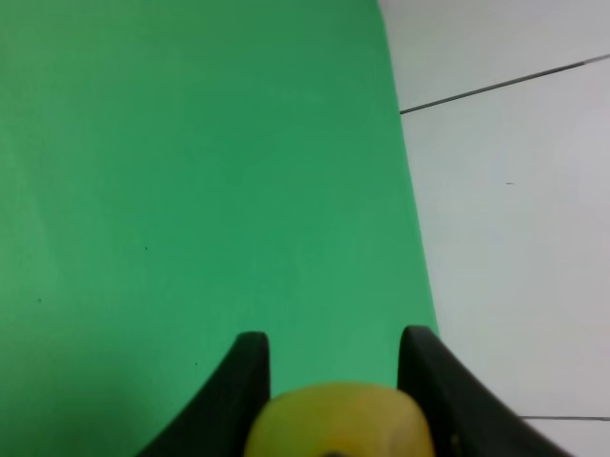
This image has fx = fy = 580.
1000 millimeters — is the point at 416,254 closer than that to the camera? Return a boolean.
true

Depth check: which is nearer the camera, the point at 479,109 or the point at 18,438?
the point at 18,438

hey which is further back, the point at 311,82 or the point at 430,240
the point at 430,240

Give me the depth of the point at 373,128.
roughly 645 millimeters

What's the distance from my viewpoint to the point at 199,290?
roughly 387 millimeters

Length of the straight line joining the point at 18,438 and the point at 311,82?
roughly 386 millimeters

